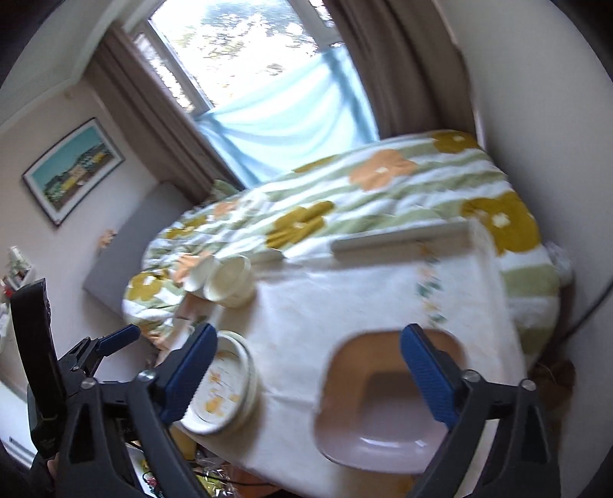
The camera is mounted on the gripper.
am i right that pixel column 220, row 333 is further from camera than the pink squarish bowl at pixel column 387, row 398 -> yes
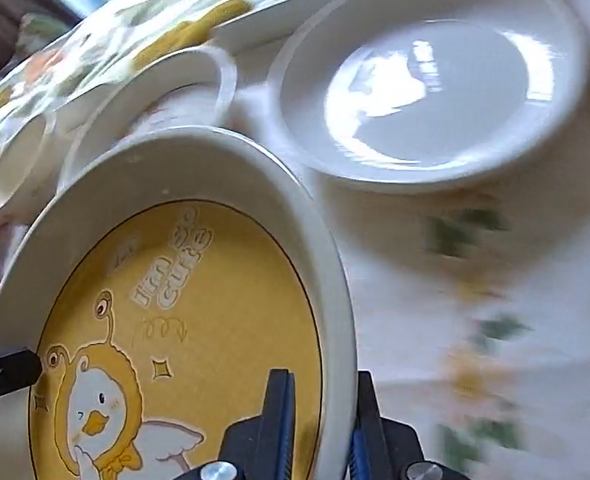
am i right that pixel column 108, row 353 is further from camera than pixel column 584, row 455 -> yes
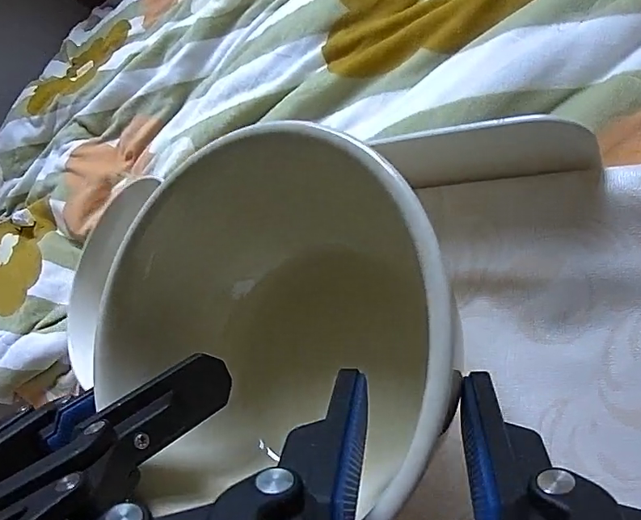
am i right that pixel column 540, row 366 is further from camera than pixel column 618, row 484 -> yes
